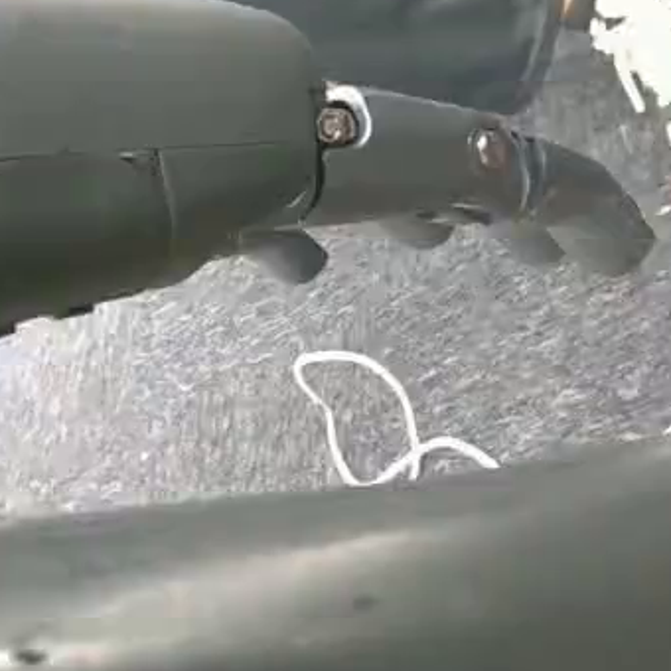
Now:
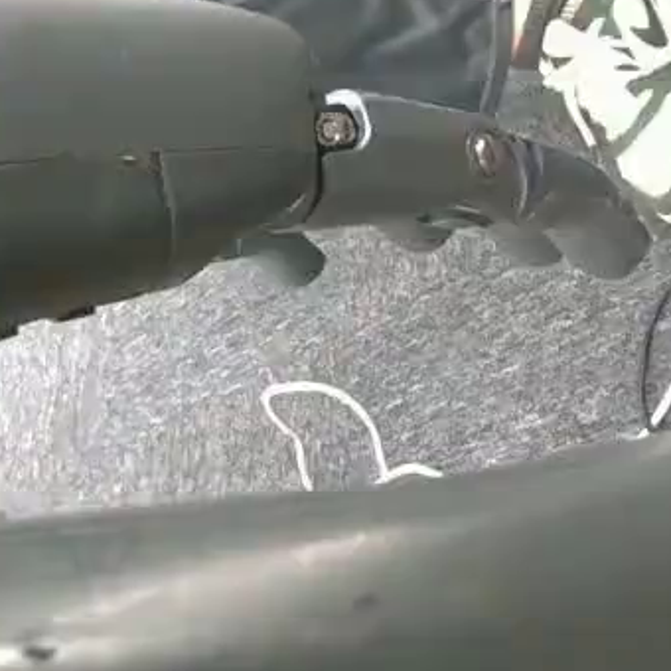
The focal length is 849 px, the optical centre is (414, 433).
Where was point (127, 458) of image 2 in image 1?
[155, 425]
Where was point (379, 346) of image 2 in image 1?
[413, 316]
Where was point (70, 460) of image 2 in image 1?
[98, 426]
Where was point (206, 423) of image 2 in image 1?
[235, 391]
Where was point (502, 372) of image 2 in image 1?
[539, 345]
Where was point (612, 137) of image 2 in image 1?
[664, 103]
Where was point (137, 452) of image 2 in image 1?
[164, 420]
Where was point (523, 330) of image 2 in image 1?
[562, 303]
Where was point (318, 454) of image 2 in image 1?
[349, 426]
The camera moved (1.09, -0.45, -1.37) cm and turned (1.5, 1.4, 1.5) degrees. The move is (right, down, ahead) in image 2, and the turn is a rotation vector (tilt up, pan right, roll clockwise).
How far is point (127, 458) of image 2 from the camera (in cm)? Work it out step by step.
Same point in image 1: (155, 425)
Lens distortion: small
Without the rotation = (155, 425) rotated by (-1.5, -1.4, -1.5) degrees = (132, 454)
Parallax in x = 132 − 127 = 5 px, too small to triangulate
Depth ≈ 105.0 cm
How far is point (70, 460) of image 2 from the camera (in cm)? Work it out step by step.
Same point in image 1: (98, 426)
Lens distortion: small
Without the rotation = (98, 426) rotated by (-1.5, -1.4, -1.5) degrees = (74, 457)
Parallax in x = 74 − 70 = 4 px, too small to triangulate
Depth ≈ 113.2 cm
